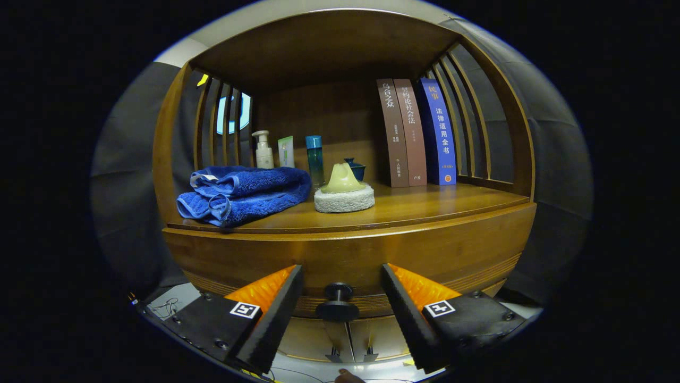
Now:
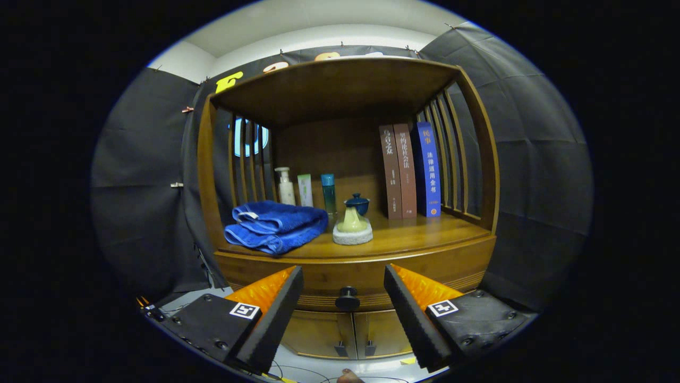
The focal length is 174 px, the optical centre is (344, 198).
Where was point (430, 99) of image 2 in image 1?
[432, 62]
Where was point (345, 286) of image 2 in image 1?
[334, 282]
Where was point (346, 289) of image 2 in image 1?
[335, 288]
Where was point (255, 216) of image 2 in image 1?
[212, 178]
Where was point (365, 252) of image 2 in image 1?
[364, 222]
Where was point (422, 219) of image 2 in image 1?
[434, 187]
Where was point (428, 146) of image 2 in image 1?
[437, 102]
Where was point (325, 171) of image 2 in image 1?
[312, 134]
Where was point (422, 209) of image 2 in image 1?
[432, 177]
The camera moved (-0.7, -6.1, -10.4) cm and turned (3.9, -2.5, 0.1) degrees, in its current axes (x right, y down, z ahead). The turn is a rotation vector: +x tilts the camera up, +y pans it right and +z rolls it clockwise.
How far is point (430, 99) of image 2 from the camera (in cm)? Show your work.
Match in image 1: (432, 62)
Lens distortion: too large to triangulate
Estimated depth ≈ 36.6 cm
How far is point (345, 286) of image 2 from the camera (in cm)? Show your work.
Match in image 1: (334, 282)
Lens distortion: too large to triangulate
Estimated depth ≈ 24.5 cm
